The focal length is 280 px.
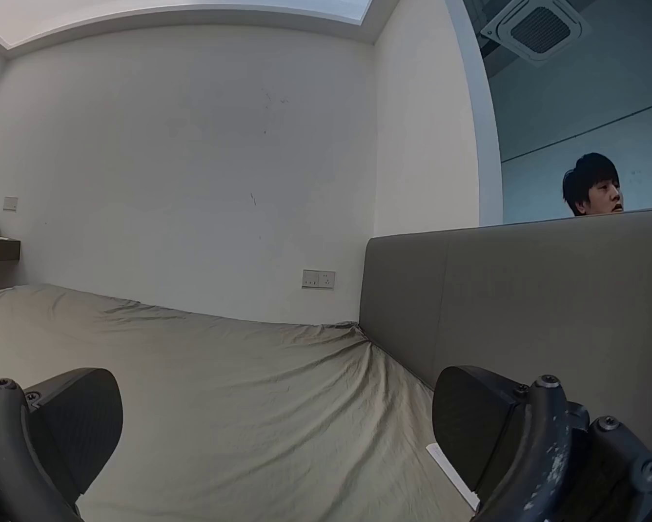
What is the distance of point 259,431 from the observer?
534mm

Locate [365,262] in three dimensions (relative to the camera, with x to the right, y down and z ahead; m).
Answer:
(0.213, 0.012, 1.499)

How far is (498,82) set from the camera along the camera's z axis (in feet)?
15.170

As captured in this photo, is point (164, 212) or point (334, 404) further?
point (164, 212)

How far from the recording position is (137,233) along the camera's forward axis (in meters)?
1.279

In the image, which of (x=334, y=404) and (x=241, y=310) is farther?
(x=241, y=310)

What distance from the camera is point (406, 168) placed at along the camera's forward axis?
1.220 meters

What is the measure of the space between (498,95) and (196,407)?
714.9cm

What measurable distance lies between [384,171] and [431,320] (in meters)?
0.911

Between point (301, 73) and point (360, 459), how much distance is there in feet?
6.034

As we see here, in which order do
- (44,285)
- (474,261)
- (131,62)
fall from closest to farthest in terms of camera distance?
(474,261) < (44,285) < (131,62)

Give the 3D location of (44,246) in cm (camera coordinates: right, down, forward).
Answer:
(-175.2, -3.9, 111.5)

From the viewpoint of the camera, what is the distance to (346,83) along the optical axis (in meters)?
1.512

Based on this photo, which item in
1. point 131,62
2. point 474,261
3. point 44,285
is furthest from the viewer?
point 131,62

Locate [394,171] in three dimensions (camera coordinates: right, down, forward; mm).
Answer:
(359, -444, 1346)

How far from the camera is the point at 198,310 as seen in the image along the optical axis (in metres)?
1.381

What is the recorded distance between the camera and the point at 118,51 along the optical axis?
1.138m

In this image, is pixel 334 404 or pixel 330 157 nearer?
pixel 334 404

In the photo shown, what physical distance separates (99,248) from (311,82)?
1627 mm

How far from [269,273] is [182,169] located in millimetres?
756

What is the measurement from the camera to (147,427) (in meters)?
0.437

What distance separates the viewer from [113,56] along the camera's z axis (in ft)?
3.722

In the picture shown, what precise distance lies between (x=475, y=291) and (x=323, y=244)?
3.123 feet
